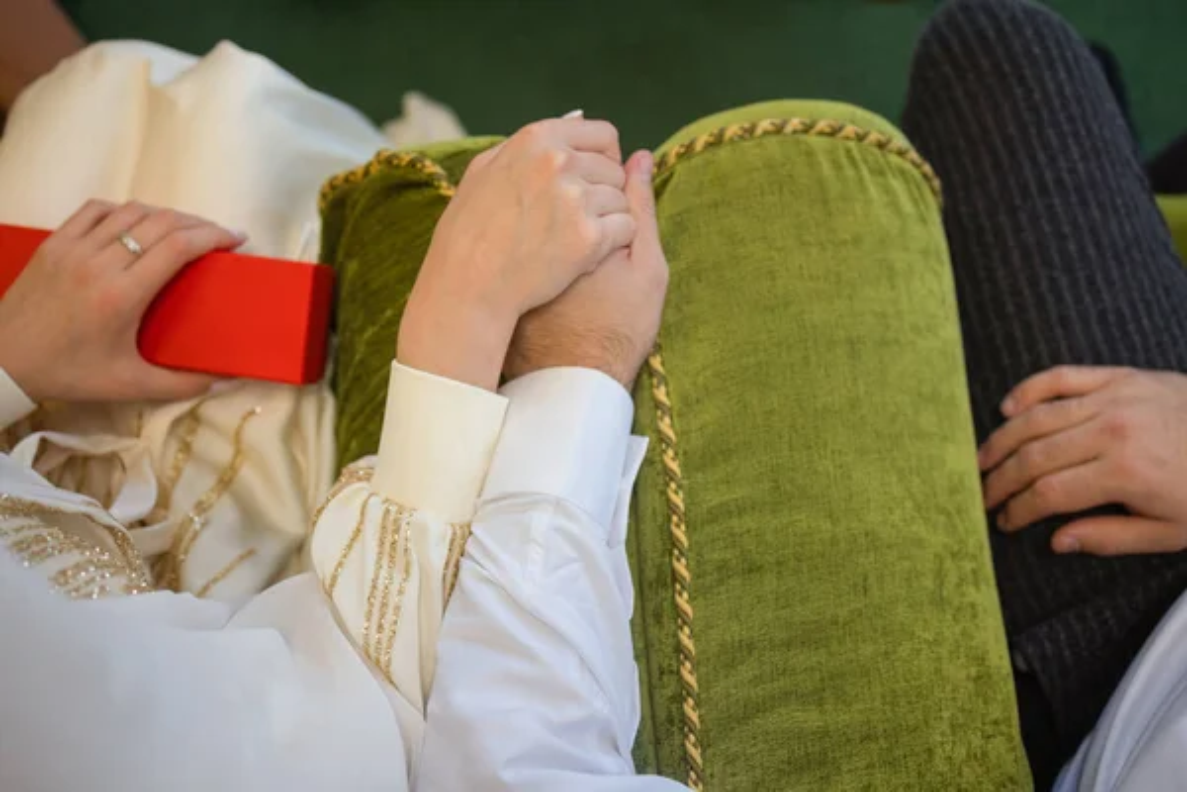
Question: At what distance from the camera does the white shirt cuff located at (564, 440) appear (centimeters)? Answer in JSON.
Answer: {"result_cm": 72.8}

Question: For my lab report, what is the width of the white shirt cuff located at (564, 440) (centimeters)? Answer in JSON.
Answer: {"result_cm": 7.0}

